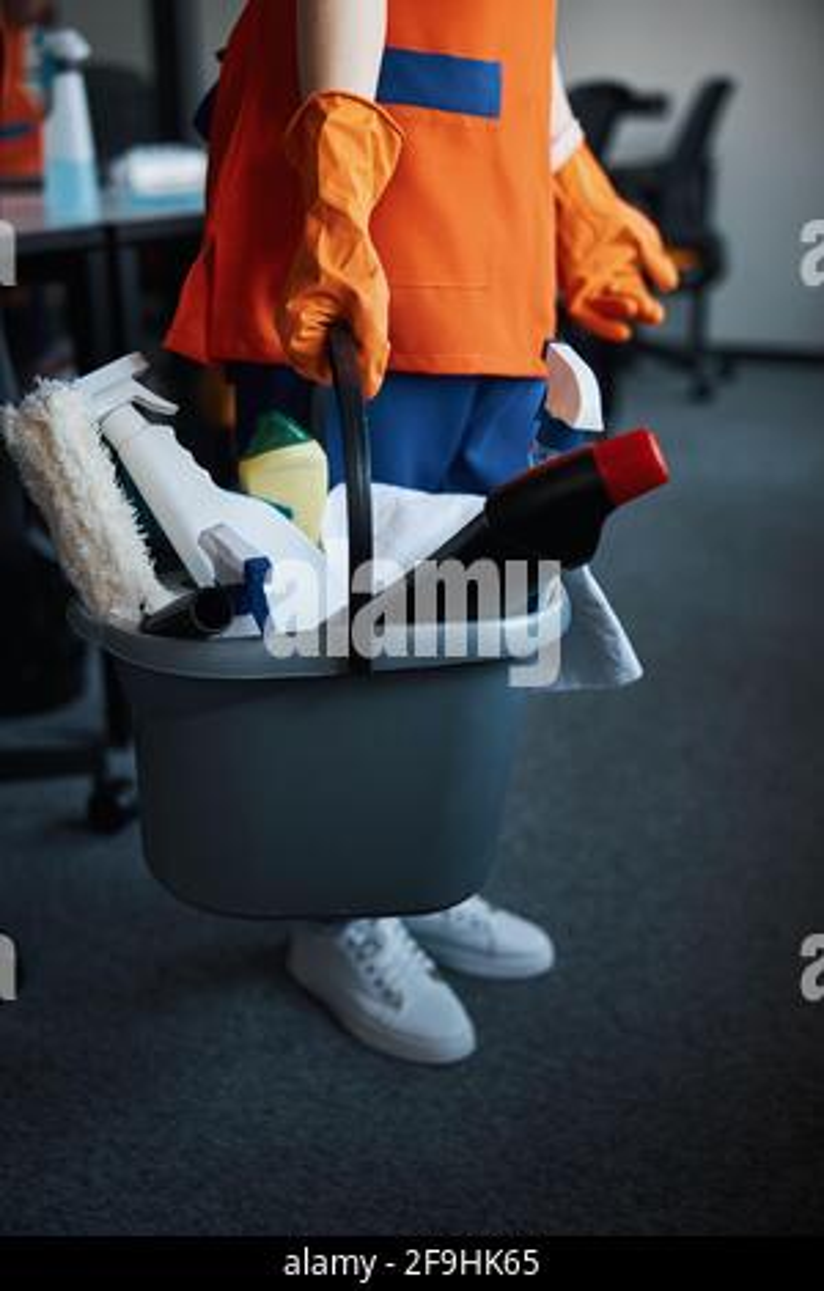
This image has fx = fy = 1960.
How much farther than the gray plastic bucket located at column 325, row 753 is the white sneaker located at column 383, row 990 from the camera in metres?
0.40 m farther.
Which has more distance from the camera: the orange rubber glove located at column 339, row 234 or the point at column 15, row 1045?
The point at column 15, row 1045 is more distant.
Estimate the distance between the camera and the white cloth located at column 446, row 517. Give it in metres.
The depth is 1.46 m.
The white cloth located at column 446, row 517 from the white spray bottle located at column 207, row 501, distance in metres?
It's about 0.18 m.
